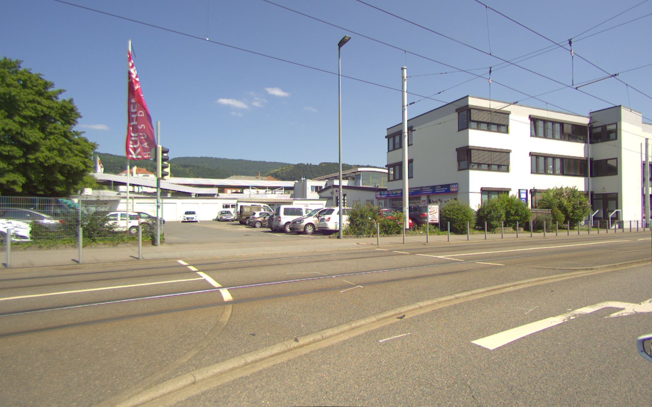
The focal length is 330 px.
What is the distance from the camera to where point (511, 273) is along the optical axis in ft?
25.0

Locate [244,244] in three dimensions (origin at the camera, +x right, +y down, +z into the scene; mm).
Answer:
(-3206, 1394, 12755)

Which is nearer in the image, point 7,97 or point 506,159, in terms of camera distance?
point 7,97

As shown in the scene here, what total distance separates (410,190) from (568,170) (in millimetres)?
18680

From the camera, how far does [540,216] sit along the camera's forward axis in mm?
26199

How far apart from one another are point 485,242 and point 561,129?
1101 inches

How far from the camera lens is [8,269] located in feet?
25.8

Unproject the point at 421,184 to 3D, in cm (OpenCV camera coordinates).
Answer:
(963, -210, 3445)

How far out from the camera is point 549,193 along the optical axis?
30134mm

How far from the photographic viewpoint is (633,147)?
35.9 metres

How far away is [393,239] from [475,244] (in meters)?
3.50

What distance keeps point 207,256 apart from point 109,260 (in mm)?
2533

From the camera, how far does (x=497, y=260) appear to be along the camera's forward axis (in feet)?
30.9

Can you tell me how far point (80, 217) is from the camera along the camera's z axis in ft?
37.1

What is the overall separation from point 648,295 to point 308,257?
7.43 meters

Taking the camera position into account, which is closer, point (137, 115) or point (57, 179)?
point (137, 115)

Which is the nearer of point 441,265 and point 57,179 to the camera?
point 441,265

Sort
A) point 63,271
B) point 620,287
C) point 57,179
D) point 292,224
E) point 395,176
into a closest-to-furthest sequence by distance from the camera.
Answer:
point 620,287 → point 63,271 → point 292,224 → point 57,179 → point 395,176

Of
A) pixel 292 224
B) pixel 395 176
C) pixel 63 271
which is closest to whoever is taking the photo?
pixel 63 271

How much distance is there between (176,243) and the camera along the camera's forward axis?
40.7 ft

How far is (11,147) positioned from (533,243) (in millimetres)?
29526

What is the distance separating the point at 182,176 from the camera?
72402 millimetres

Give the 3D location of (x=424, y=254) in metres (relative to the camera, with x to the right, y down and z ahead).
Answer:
(3.00, 1.46, 10.40)
